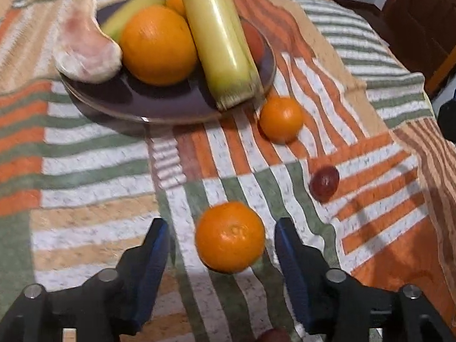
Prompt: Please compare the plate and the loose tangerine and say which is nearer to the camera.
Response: the loose tangerine

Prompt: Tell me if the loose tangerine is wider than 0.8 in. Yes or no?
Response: yes

